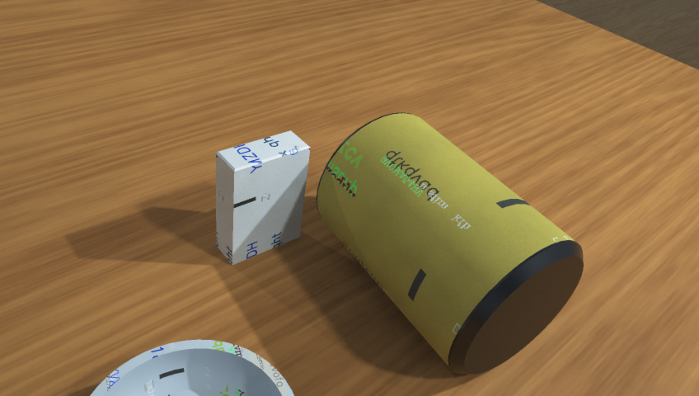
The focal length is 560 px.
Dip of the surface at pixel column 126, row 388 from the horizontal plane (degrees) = 80
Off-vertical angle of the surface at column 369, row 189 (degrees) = 37
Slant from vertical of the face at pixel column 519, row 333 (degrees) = 0
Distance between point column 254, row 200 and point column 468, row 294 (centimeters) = 10.9
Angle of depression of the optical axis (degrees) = 38
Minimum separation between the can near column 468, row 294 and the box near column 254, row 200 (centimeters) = 0.7
